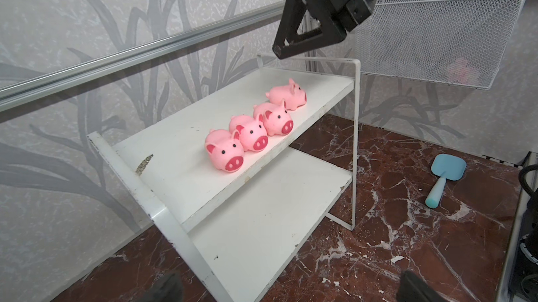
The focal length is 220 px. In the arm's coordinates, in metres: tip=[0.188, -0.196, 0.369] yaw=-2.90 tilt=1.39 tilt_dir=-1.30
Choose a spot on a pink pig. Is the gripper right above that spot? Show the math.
Pink pig: at (224, 147)
Going straight down, the gripper lands: below the image
Gap right in the image ≈ -0.058 m
Gap up in the image ≈ 0.118 m
Image right, in the arm's axes = (cos(yaw), sin(yaw)) = (cos(-2.90), sin(-2.90)) = (-0.971, -0.239)
Image up, in the arm's axes = (-sin(yaw), cos(yaw)) = (0.239, -0.971)
Move = gap right × image right + gap up × image up = -0.058 × (-0.971, -0.239) + 0.118 × (0.239, -0.971) = (0.085, -0.101) m
Target = tip + move = (0.188, -0.196) + (0.085, -0.101) = (0.273, -0.297) m
Distance to move = √(0.085² + (-0.101)²) = 0.132 m
Lined up (within 0.02 m)? 0.132 ≥ 0.02, so no
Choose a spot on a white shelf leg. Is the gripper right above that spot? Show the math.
White shelf leg: at (151, 204)
Going straight down, the gripper lands: below the image
Gap right in the image ≈ -0.097 m
Gap up in the image ≈ 0.061 m
Image right, in the arm's axes = (cos(yaw), sin(yaw)) = (cos(-2.90), sin(-2.90)) = (-0.971, -0.239)
Image up, in the arm's axes = (-sin(yaw), cos(yaw)) = (0.239, -0.971)
Move = gap right × image right + gap up × image up = -0.097 × (-0.971, -0.239) + 0.061 × (0.239, -0.971) = (0.109, -0.036) m
Target = tip + move = (0.188, -0.196) + (0.109, -0.036) = (0.297, -0.232) m
Distance to move = √(0.109² + (-0.036)²) = 0.115 m
Lined up (within 0.02 m)? 0.115 ≥ 0.02, so no
